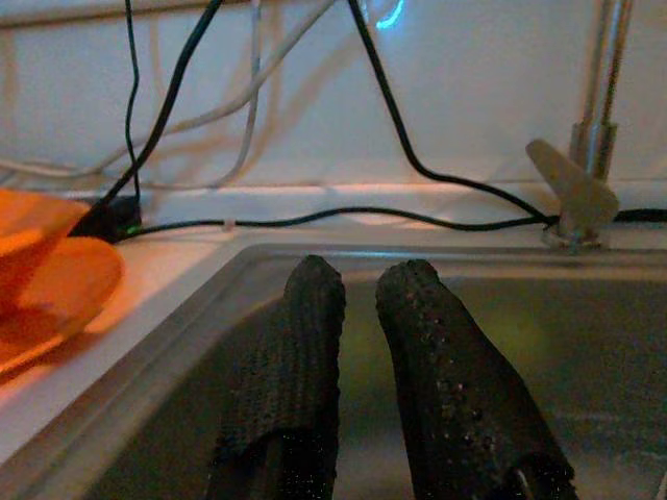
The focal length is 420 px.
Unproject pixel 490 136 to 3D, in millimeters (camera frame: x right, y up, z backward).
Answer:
(136, 95, -356)

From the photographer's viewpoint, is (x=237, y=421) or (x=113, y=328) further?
(x=113, y=328)

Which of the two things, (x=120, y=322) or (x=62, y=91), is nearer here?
(x=120, y=322)

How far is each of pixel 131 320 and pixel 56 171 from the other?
268 mm

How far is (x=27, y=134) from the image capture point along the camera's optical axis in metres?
0.43

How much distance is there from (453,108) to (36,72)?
397mm

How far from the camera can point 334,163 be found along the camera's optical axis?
1.284 feet

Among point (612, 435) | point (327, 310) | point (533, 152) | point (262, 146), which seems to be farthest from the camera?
point (262, 146)

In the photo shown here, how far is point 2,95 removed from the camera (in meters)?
0.42

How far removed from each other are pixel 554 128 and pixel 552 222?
0.257 ft

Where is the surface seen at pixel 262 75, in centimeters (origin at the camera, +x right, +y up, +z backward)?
(-5.2, 12.8, -31.1)

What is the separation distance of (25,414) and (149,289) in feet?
0.40

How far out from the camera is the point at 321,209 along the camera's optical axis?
39.9cm

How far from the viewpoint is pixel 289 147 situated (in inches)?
15.43

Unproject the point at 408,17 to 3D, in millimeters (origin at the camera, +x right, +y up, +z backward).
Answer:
(61, 184, -332)

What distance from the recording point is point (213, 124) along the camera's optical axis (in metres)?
0.39

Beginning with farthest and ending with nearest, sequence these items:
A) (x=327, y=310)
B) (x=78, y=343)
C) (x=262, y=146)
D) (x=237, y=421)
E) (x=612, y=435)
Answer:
(x=262, y=146)
(x=612, y=435)
(x=78, y=343)
(x=327, y=310)
(x=237, y=421)

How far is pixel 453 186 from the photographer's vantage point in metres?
0.37

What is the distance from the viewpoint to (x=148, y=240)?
391mm

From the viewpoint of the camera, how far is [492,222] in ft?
1.19

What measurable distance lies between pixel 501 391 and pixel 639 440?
35.0 centimetres

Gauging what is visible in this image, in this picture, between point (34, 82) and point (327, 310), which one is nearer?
point (327, 310)

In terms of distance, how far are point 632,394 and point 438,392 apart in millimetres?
329
